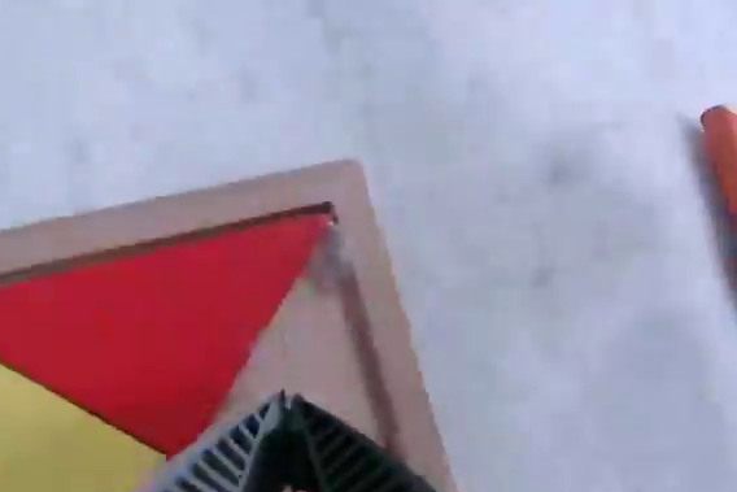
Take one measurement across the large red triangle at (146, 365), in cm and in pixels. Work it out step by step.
Physical span ≈ 4.8 cm
Endpoints: (121, 254), (166, 453)
Span in pixels = √((166 − 121)² + (453 − 254)²) = 204 px
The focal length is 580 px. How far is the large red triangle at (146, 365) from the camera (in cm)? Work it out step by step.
Depth = focal length × physical span ÷ span in pixels = 580 × 4.8 ÷ 204 = 13.6 cm
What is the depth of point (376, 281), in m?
0.148
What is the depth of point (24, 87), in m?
0.146
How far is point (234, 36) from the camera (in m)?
0.155
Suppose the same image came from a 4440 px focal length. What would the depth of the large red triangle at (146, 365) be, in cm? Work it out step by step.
Depth = focal length × physical span ÷ span in pixels = 4440 × 4.8 ÷ 204 = 104.5 cm
